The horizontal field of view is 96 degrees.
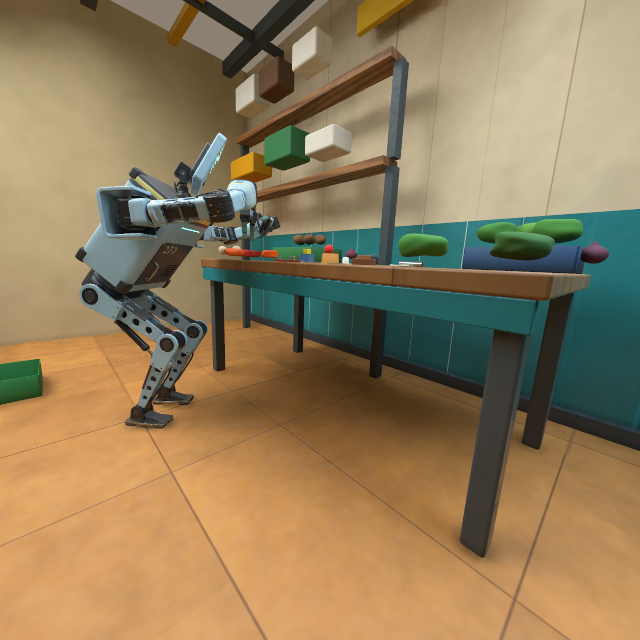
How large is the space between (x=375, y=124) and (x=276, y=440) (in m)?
2.359

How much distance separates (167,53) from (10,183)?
6.334ft

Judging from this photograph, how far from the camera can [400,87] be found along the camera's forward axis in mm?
1696

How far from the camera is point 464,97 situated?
5.755 ft

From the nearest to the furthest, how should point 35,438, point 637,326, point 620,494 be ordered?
point 620,494 < point 35,438 < point 637,326

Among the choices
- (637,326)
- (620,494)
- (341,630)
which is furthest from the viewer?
(637,326)

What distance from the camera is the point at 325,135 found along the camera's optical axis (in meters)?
1.951

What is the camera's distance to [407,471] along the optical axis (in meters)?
1.136

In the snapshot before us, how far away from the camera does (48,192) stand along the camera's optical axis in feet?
8.063

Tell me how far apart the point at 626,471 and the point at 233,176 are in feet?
11.352

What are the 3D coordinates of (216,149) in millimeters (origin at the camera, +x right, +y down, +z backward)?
(-427, -703, -1174)

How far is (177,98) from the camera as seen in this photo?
2982 mm

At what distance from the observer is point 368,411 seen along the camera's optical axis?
1589 millimetres

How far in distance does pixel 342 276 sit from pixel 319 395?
3.191 feet

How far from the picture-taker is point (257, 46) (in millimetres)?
2687

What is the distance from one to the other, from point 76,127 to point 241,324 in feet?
7.754

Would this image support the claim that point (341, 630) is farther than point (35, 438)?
No

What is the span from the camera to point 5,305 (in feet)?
7.869

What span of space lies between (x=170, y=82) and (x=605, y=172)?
12.186 feet

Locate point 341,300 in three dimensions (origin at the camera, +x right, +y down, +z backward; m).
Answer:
(0.078, -0.071, -1.034)

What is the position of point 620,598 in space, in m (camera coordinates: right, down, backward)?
(0.760, 0.705, -0.720)

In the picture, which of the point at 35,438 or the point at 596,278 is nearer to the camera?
the point at 35,438

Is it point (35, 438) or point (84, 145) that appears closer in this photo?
point (35, 438)
